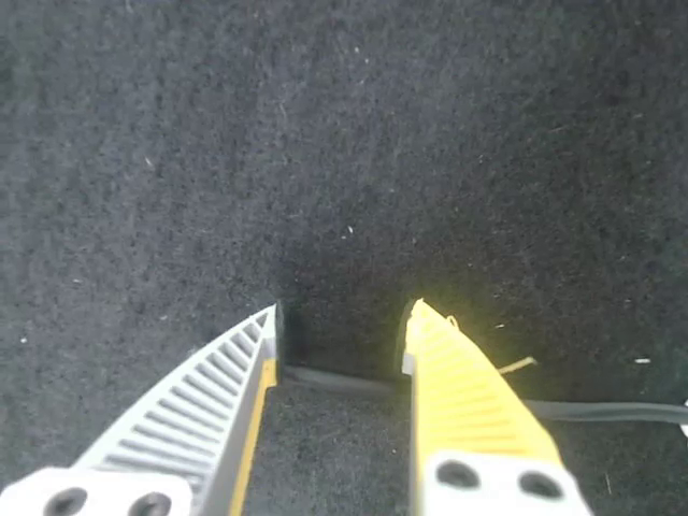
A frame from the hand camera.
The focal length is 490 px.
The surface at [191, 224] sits 11.8 cm from the camera.
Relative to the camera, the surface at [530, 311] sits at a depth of 12.6 cm.
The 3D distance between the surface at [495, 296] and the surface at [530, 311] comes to 1.0 cm.
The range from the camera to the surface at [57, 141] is 11.3 cm.
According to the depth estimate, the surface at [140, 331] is 12.4 cm from the camera.
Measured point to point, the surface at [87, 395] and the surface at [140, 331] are 2.3 cm apart.
